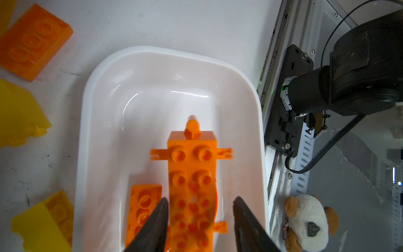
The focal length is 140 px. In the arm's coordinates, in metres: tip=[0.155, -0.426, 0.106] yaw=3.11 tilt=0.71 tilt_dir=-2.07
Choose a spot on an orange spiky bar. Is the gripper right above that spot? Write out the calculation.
Orange spiky bar: pixel (192, 161)
Where the gripper would land: (199, 205)
Error right in the picture ≈ -0.010 m
Error up in the picture ≈ 0.028 m
Picture right, in the arm's axes = (cos(yaw), sin(yaw)) = (cos(3.11), sin(3.11)) = (-1.000, 0.032)
Picture up, in the arm's axes = (-sin(yaw), cos(yaw)) = (-0.032, -1.000)
Move = error right * picture right + error up * picture up = -0.010 * (-1.000, 0.032) + 0.028 * (-0.032, -1.000) = (0.009, -0.028) m
New position = tip + move = (0.155, -0.426) + (0.009, -0.028) = (0.164, -0.454) m
Length of the move = sqrt(0.009^2 + (-0.028)^2) = 0.029 m
Lined up (within 0.02 m)? 0.029 >= 0.02, so no
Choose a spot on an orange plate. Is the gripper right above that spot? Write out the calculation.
Orange plate: pixel (144, 202)
Where the gripper would land: (199, 205)
Error right in the picture ≈ -0.032 m
Error up in the picture ≈ -0.019 m, after correcting for the viewing angle (in raw pixels, the point is above the landing spot)
Picture right, in the arm's axes = (cos(yaw), sin(yaw)) = (cos(3.11), sin(3.11)) = (-1.000, 0.032)
Picture up, in the arm's axes = (-sin(yaw), cos(yaw)) = (-0.032, -1.000)
Move = error right * picture right + error up * picture up = -0.032 * (-1.000, 0.032) + (-0.019) * (-0.032, -1.000) = (0.033, 0.018) m
New position = tip + move = (0.155, -0.426) + (0.033, 0.018) = (0.188, -0.408) m
Length of the move = sqrt(0.033^2 + 0.018^2) = 0.038 m
Lined up (within 0.02 m)? 0.038 >= 0.02, so no
